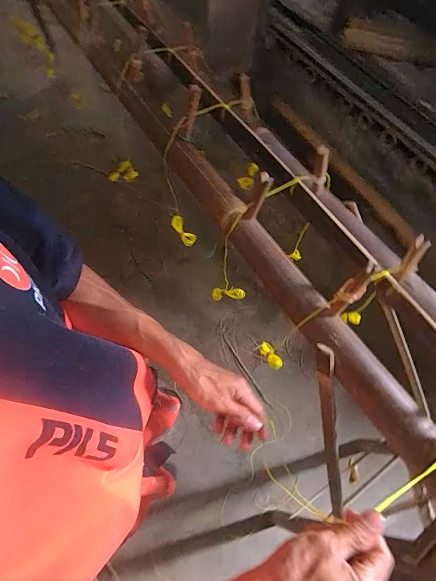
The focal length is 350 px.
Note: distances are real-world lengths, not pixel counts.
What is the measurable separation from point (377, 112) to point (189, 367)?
149.7 cm

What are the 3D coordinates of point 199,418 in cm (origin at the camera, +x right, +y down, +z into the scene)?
(-6.2, 43.7, 118.7)

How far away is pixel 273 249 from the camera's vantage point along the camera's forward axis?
47.3 cm

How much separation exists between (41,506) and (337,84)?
5.872ft

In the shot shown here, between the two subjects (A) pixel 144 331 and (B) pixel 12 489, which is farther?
(A) pixel 144 331

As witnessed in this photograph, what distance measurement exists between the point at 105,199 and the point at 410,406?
141.0 centimetres

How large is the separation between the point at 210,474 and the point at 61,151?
139.8 cm

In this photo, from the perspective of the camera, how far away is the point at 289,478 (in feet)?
3.616

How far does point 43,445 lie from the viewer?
233mm

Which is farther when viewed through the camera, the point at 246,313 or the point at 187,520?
the point at 246,313

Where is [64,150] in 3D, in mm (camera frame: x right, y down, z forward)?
(-661, -603, 1501)

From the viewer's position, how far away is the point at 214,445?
1.147 metres

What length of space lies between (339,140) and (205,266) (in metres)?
0.894

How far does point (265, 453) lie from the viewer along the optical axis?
1154 mm

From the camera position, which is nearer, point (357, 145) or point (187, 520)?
point (187, 520)

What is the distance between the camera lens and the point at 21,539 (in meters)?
0.224

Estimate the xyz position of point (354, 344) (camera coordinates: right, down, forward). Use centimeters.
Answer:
(16.2, 6.4, 41.4)

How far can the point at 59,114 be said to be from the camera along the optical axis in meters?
1.458

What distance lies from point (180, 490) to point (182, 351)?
0.900 m

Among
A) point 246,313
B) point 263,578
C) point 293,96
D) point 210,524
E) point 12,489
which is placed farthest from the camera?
point 293,96

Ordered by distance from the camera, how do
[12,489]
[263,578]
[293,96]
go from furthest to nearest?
1. [293,96]
2. [263,578]
3. [12,489]

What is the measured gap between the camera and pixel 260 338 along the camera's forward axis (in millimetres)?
1323

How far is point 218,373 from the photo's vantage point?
0.397 m
